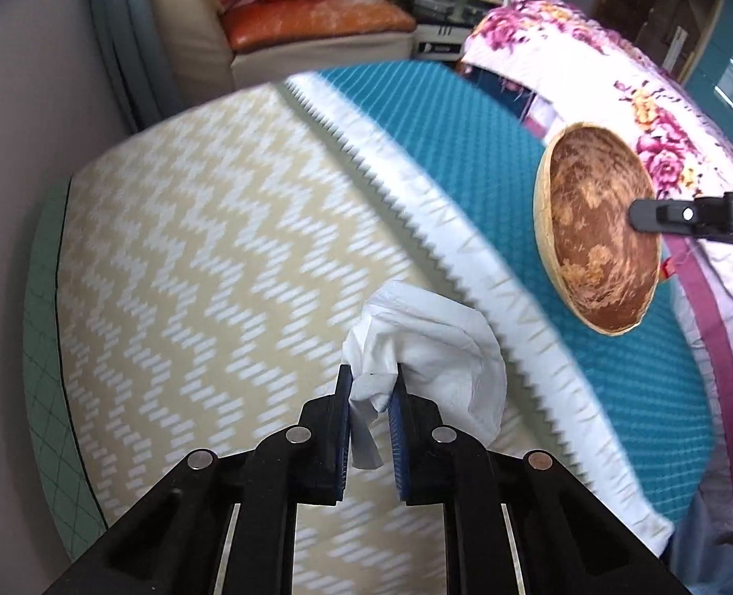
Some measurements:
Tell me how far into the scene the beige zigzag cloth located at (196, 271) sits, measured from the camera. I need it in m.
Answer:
About 0.199 meters
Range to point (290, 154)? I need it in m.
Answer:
About 0.252 meters
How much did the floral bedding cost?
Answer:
I can't tell from the photo.
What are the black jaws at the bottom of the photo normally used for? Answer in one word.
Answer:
Gripping
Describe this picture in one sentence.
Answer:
A black gripper holds a crumpled white tissue over a beige zigzag-patterned surface, while a brown oval bowl is held near floral bedding on the right.
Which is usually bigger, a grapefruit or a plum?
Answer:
A grapefruit
